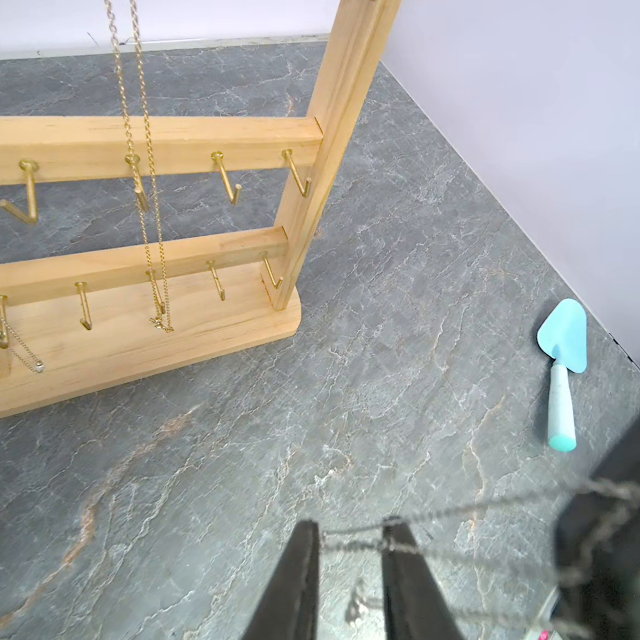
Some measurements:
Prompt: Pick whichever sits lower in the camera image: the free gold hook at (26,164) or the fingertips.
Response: the fingertips

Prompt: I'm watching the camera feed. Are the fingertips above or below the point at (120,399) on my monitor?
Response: below

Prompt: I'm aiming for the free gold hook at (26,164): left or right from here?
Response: left

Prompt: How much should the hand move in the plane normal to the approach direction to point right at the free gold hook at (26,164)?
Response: left by 13.5 centimetres, up by 7.4 centimetres

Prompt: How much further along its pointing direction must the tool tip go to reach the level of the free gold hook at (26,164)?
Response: 10.9 centimetres

